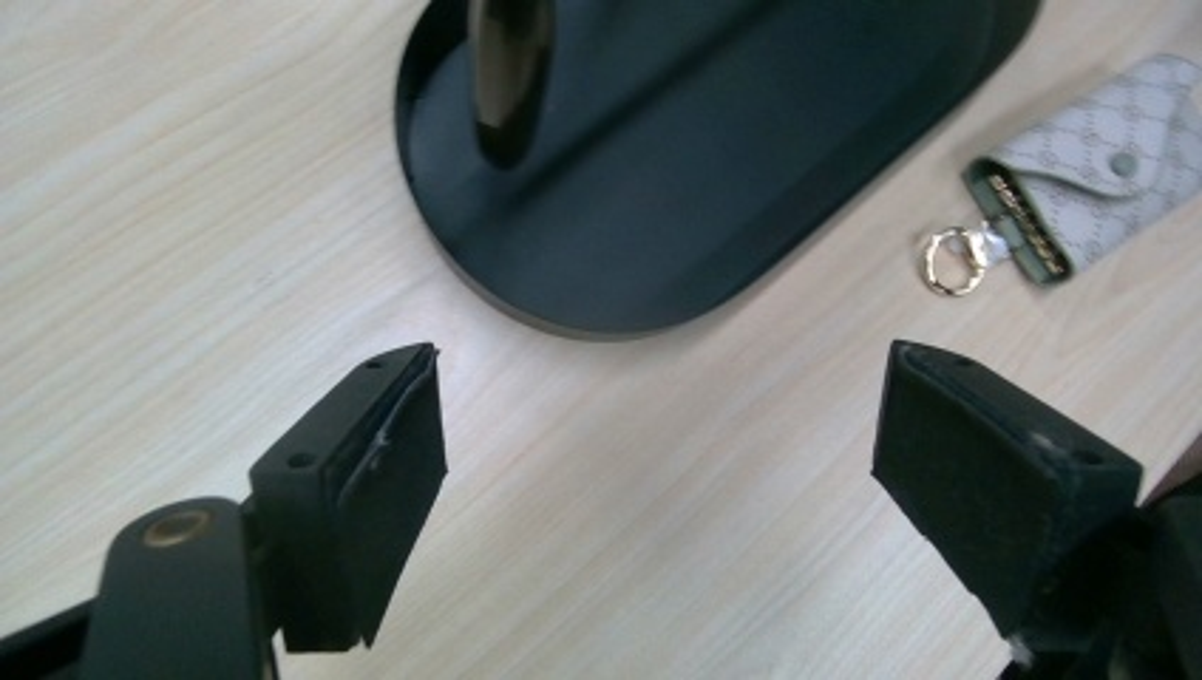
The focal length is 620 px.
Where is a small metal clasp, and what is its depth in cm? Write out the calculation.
Position in the image: (970, 236)
Opposite edges: (956, 228), (956, 296)
Size in pixels = 296 − 228 = 68 px
Actual size ≈ 2.9 cm
Distance from the camera = focal length × actual size ÷ size in pixels = 620 × 2.9 ÷ 68 = 26.4 cm
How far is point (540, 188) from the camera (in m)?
0.239
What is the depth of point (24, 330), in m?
0.207
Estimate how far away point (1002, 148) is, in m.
0.252
